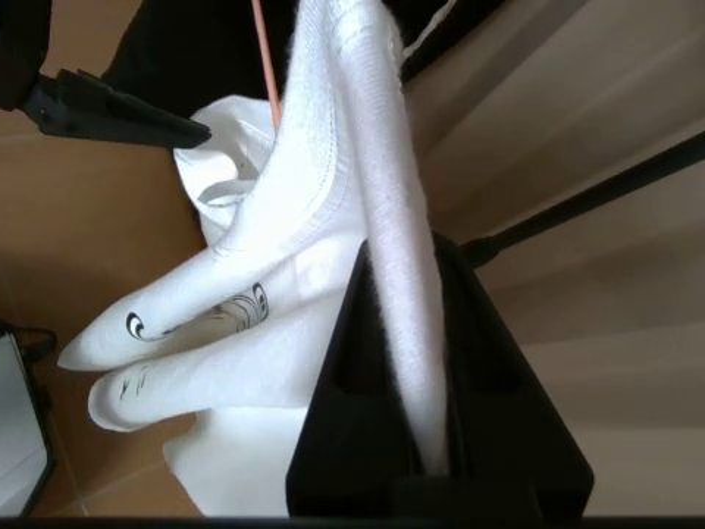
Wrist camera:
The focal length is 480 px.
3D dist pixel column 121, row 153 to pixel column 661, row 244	1.164 meters
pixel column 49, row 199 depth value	1.078 meters
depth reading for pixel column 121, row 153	1.177 meters
